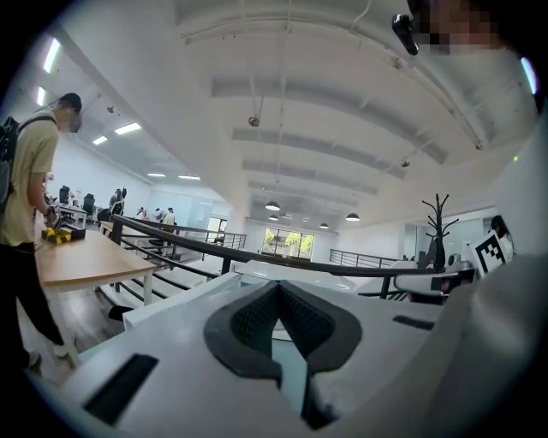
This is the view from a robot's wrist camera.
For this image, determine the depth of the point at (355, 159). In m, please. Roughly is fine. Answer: Its depth is about 3.31 m.
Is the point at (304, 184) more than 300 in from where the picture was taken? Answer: no
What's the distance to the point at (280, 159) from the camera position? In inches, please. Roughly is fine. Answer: The depth is 168 in.
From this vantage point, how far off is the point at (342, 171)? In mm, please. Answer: Around 4174 mm.
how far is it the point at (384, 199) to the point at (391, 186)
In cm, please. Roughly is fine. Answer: approx 63 cm
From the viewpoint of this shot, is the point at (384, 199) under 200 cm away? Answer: no
